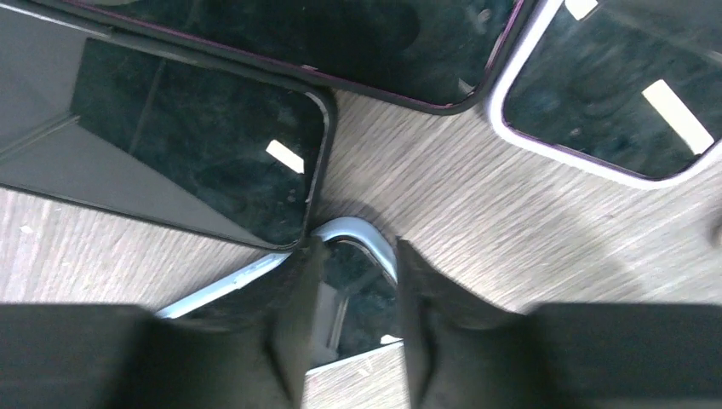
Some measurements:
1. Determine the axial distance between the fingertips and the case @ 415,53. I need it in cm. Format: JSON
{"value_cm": 1.8}
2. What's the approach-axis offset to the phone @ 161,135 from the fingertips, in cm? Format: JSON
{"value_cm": 1.7}
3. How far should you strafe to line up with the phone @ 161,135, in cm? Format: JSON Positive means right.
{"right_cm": -6.7}
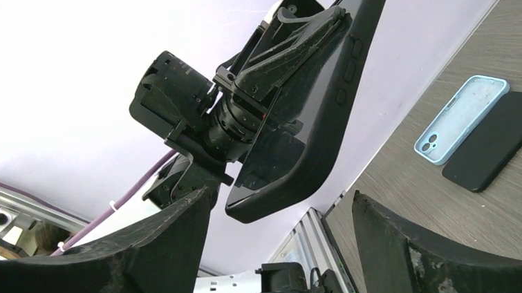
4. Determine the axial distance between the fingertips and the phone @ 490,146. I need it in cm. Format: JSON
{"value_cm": 18.7}
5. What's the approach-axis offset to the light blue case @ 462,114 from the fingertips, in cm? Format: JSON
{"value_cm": 27.7}
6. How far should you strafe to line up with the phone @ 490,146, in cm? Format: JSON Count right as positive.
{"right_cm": 27.3}
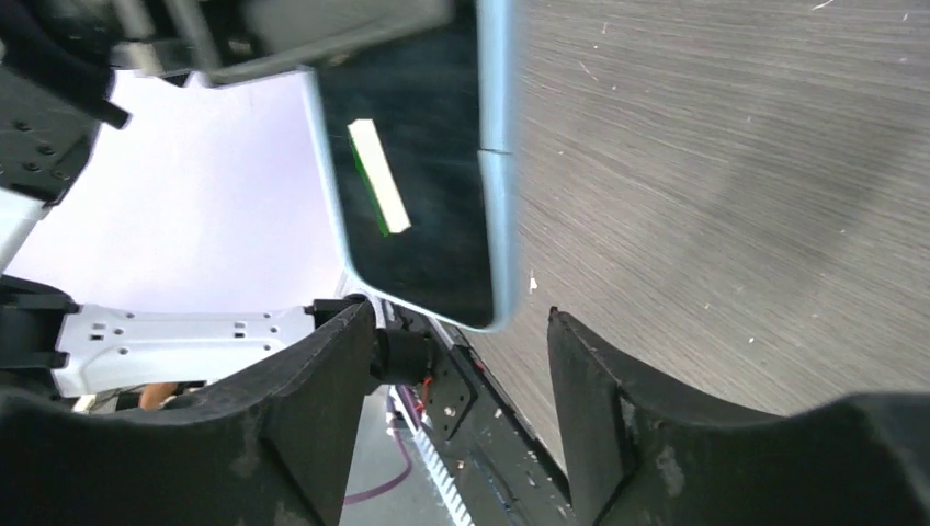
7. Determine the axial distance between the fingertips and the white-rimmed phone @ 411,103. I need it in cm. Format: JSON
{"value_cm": 4.0}
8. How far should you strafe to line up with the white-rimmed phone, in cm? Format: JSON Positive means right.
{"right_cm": -1.3}
